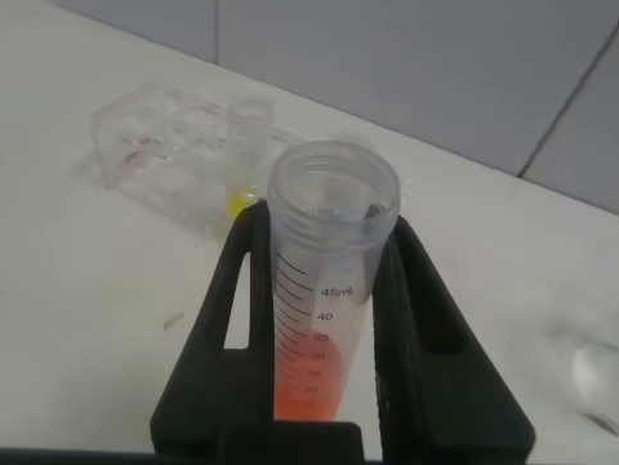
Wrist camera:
Next: point 217,217 or point 249,180, which is closer to the camera? point 249,180
From the camera, how far is point 588,181 (mm)? 438 mm
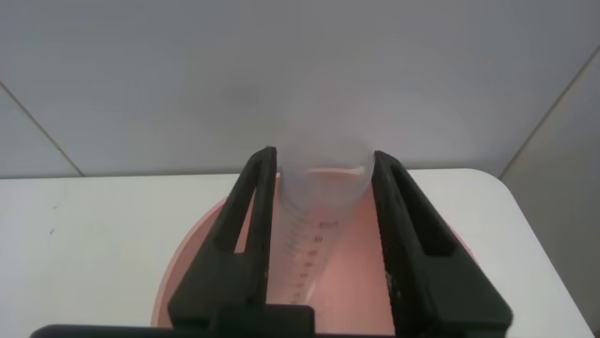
Next: point 485,29 or point 554,117, which is closer to the camera? point 485,29
From the camera, how far is point 569,125 (mm)? 238 mm
